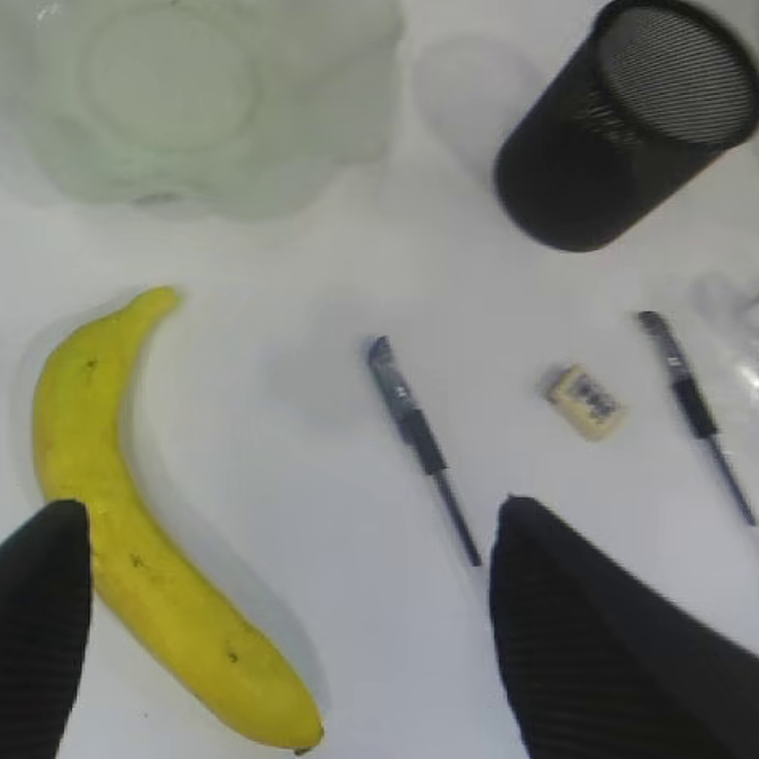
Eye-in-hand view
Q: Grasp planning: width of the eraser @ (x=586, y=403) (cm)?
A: 2.5 centimetres
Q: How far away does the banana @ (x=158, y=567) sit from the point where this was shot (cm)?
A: 29.6 centimetres
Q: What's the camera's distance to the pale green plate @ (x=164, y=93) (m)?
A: 0.405 metres
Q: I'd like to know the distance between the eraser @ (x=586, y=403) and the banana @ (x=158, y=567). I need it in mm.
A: 221 millimetres
